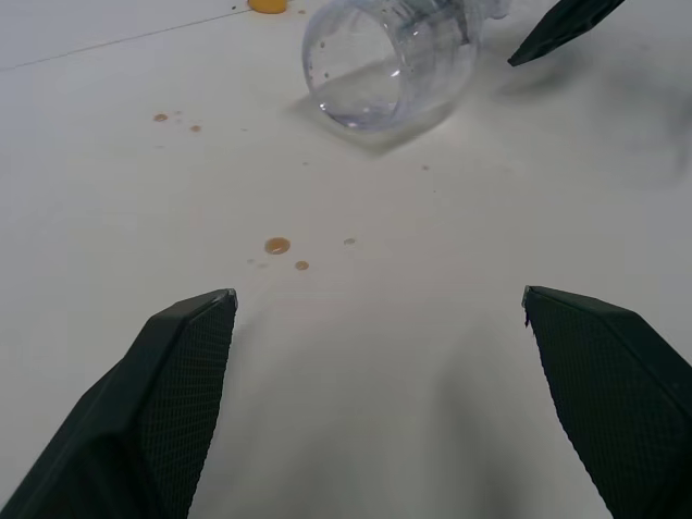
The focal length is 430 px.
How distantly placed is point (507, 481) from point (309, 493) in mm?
54

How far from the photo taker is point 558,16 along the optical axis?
0.709 ft

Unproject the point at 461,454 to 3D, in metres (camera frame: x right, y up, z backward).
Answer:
(0.032, -0.055, -0.120)

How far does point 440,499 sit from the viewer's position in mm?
112

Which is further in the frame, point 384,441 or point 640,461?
point 384,441

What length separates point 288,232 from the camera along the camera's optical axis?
6.90 inches

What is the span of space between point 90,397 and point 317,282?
0.101m

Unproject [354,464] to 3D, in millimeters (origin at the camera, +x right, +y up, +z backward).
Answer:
(2, -54, -114)

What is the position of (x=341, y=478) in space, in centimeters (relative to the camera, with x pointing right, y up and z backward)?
(-0.1, -5.6, -11.0)

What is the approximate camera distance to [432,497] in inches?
4.41

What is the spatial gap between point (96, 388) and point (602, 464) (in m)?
0.083

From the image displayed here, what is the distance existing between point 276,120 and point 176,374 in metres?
0.180

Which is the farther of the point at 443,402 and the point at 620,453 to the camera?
the point at 443,402

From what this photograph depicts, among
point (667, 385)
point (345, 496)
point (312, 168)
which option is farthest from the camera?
point (312, 168)

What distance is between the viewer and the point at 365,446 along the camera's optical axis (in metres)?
0.118

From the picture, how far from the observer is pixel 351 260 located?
0.168 metres

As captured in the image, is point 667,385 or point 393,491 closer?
point 667,385

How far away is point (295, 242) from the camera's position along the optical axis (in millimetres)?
172

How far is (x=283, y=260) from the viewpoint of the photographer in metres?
0.164

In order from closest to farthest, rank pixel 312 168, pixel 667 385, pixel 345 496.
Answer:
pixel 667 385
pixel 345 496
pixel 312 168

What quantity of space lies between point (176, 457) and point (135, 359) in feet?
0.055

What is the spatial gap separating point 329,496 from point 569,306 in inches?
2.83

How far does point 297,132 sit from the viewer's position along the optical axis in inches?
8.64
